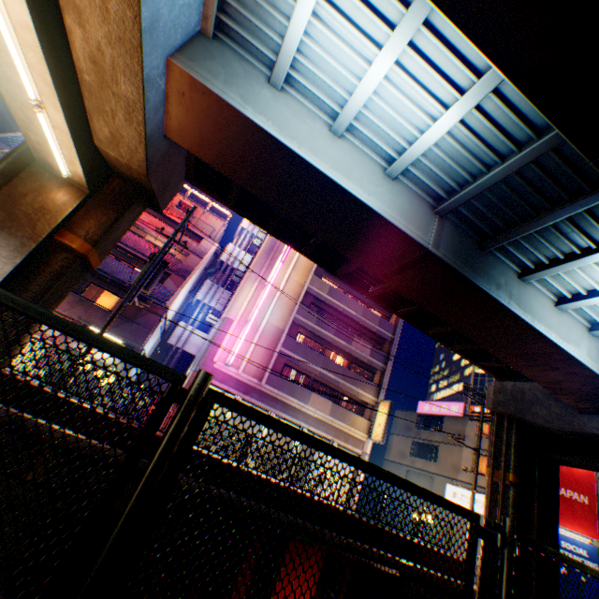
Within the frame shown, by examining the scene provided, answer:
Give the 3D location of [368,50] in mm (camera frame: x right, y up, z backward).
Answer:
(1382, 5010, -6016)

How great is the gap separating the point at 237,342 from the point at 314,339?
26.1 ft

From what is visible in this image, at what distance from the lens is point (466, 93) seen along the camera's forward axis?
5703 millimetres

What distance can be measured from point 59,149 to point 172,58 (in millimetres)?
3889

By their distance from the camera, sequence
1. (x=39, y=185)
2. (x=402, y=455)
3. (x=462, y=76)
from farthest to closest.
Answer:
(x=402, y=455) → (x=39, y=185) → (x=462, y=76)

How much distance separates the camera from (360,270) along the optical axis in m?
12.6

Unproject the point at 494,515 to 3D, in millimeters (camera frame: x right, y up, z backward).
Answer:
(8638, -9550, -13258)

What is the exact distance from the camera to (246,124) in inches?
261

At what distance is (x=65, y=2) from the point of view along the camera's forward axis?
496 centimetres

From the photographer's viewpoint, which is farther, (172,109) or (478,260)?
(478,260)

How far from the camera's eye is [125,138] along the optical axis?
7.21 meters

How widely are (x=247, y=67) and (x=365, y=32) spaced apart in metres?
2.68

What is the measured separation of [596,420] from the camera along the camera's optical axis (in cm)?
1142

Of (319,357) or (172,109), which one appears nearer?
(172,109)

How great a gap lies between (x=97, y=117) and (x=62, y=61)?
1381mm

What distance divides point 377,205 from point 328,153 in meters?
1.73

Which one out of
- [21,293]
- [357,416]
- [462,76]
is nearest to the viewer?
[462,76]

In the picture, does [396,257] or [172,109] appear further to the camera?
[396,257]

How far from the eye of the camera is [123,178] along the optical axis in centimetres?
955

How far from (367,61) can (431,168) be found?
2.81 meters

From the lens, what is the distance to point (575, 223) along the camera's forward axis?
24.2ft

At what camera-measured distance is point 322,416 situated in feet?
78.8

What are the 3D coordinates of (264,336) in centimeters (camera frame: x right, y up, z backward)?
(-280, -295, -2391)
